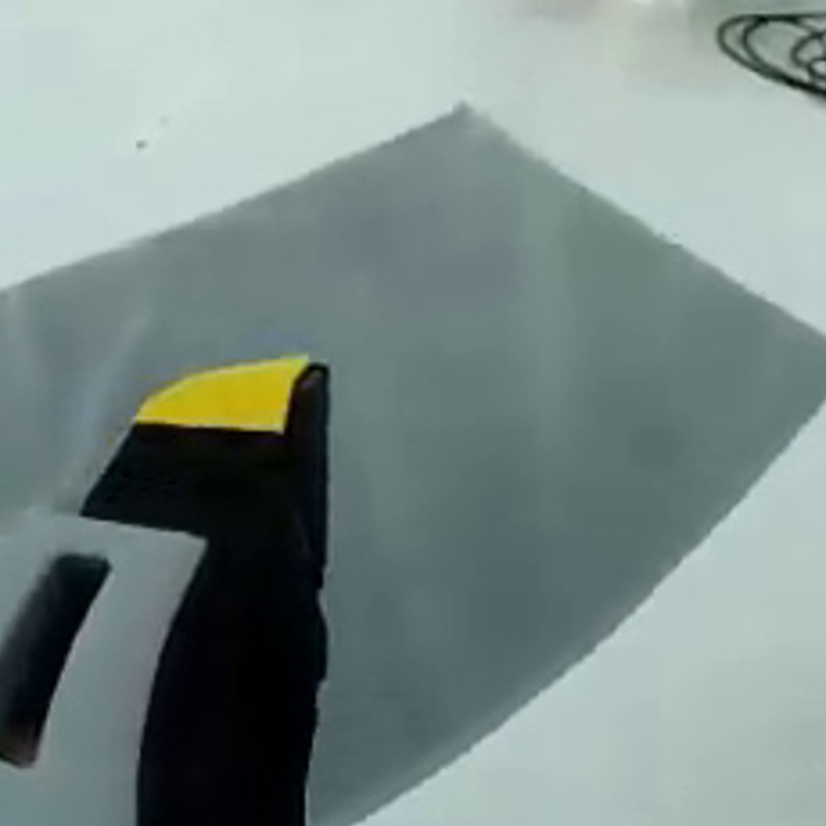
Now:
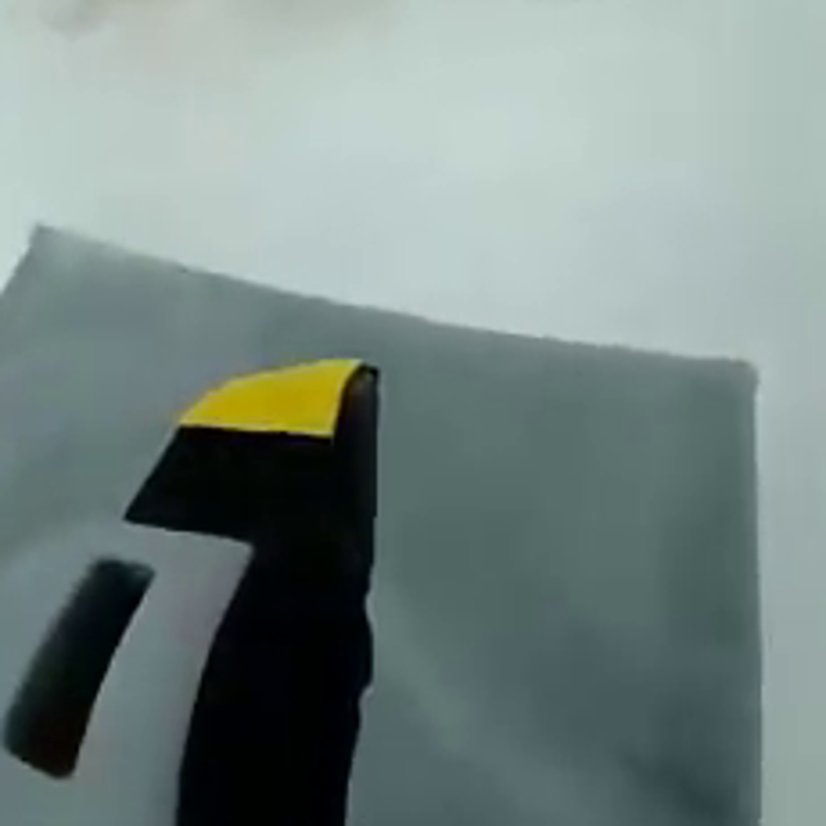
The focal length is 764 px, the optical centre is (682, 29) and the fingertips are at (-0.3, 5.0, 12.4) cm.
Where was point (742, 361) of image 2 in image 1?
out of view
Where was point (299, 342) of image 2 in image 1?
[584, 225]
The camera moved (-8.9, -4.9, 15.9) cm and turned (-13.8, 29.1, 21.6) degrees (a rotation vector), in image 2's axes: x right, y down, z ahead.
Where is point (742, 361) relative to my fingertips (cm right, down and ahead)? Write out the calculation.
Same point in image 1: out of view, so can't triangulate
Depth by eye ≈ 26.0 cm
Right of the camera ≈ 2.2 cm
Down from the camera ≈ 12.2 cm
From the fingertips = (right, down, depth) - fingertips = (2.2, 12.2, 26.0) - (-0.3, 5.0, 12.4) = (2.5, 7.2, 13.6) cm
Is that point where the fingertips would close? no
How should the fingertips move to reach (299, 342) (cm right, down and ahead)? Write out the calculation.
Same point in image 1: (584, 225)
Lens distortion: too large to triangulate
Depth by eye ≈ 25.1 cm
Right of the camera ≈ -14.8 cm
Down from the camera ≈ 12.2 cm
From the fingertips = (right, down, depth) - fingertips = (-14.8, 12.2, 25.1) - (-0.3, 5.0, 12.4) = (-14.5, 7.2, 12.7) cm
Is that point where the fingertips would close? no
